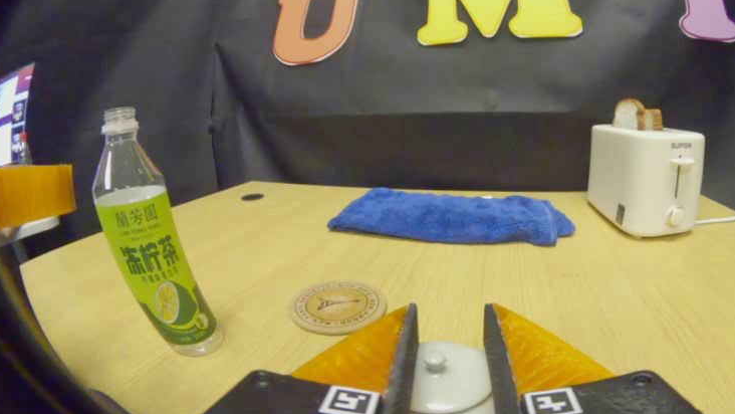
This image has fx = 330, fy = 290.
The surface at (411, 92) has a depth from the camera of 69.8 cm.
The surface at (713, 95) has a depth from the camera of 33.1 cm.
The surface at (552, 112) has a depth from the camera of 54.7 cm.
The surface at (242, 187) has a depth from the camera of 96.4 cm.
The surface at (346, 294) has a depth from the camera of 31.7 cm.
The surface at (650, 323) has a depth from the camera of 18.2 cm.
